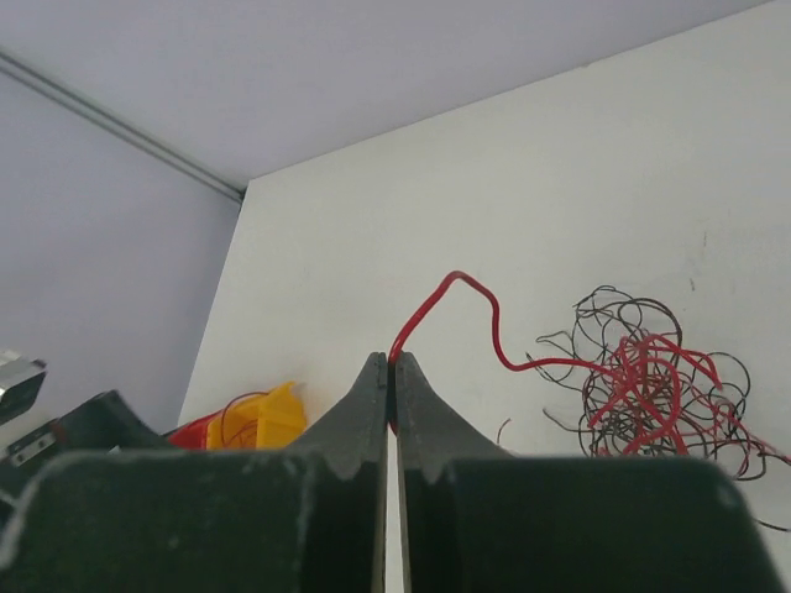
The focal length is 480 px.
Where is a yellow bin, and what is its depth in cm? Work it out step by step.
Position in the image: (265, 420)
Endpoints: (207, 440), (303, 408)
Apparent span = sqrt((303 - 207)**2 + (440 - 408)**2) = 101 px
Actual span ~ 13.8 cm
Distance from the camera = focal length * actual span / apparent span = 480 * 13.8 / 101 = 65.6 cm
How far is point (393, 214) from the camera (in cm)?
71.6
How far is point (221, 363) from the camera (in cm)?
84.0
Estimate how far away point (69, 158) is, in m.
0.799
